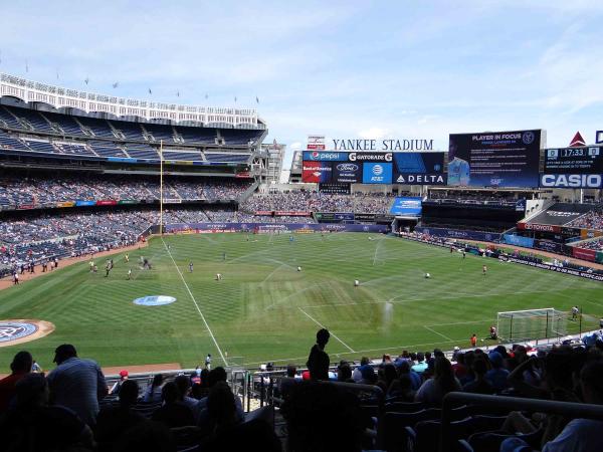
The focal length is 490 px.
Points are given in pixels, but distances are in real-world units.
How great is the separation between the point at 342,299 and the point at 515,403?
35.9m

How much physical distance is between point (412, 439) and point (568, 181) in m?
83.1

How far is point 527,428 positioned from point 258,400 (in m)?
11.3

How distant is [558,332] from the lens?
29.8 m

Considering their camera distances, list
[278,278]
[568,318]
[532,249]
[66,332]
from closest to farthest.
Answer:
[66,332]
[568,318]
[278,278]
[532,249]

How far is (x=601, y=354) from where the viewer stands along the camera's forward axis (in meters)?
8.35

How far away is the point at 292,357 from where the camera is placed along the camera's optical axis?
2581 cm

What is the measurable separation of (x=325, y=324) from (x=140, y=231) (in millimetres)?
54668

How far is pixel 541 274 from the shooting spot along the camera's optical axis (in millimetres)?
51938

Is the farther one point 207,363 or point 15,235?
point 15,235

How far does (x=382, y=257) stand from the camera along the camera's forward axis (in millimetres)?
62062

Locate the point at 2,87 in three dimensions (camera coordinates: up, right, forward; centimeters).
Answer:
(2189, -4737, 7712)

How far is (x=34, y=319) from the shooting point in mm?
31781

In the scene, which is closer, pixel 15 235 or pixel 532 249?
pixel 15 235

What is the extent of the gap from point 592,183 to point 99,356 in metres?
75.1

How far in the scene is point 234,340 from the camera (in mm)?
28688

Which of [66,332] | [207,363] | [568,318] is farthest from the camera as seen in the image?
[568,318]

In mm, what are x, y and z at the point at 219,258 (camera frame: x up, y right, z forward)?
(-3935, -9869, 58656)

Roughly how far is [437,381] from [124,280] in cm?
4093

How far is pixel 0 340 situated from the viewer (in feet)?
91.1

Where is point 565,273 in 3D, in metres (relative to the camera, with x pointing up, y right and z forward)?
(-5.18, 28.60, 52.78)

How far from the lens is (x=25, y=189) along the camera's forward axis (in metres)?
69.6

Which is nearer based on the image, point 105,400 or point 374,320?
point 105,400
